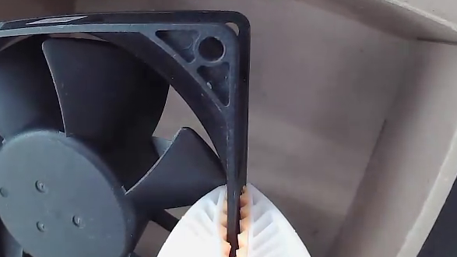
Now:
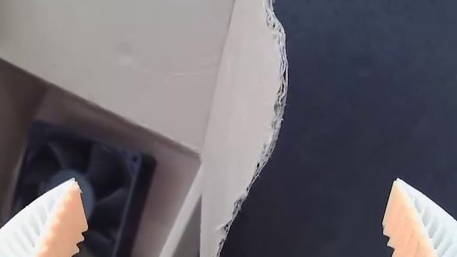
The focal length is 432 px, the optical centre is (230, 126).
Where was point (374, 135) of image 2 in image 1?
out of view
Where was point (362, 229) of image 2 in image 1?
out of view
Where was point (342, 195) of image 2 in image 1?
out of view
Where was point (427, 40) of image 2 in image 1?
out of view
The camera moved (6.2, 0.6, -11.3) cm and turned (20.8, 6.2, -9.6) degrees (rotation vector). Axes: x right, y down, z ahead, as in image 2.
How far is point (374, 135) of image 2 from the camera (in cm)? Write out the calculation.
In image 1: out of view, so can't triangulate
Depth by eye ≈ 28.2 cm
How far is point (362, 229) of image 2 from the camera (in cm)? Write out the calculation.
In image 1: out of view, so can't triangulate
Depth by eye ≈ 27.1 cm
